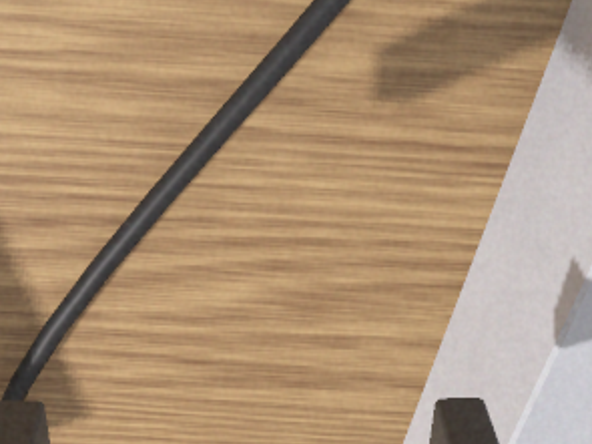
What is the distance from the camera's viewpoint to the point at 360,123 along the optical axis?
18.8 centimetres

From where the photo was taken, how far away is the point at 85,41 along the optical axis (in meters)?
0.175

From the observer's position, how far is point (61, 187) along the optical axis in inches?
7.57

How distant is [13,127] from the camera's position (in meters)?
0.184

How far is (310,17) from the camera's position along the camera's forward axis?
170mm

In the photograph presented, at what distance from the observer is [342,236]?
0.202 m

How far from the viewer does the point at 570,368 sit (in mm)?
161
